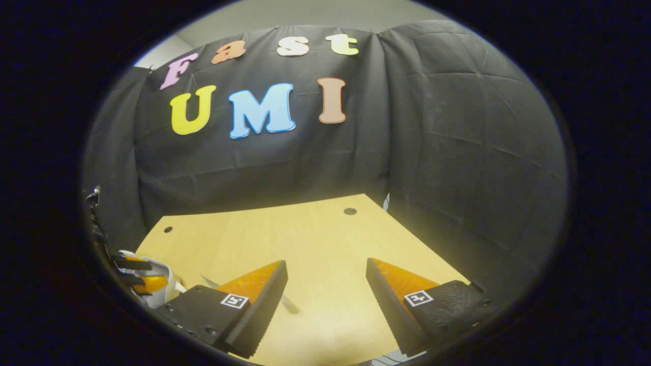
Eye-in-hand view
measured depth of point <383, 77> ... 70.7 cm
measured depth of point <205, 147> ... 63.0 cm
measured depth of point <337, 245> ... 48.4 cm
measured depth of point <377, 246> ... 47.6 cm
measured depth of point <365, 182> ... 95.6 cm
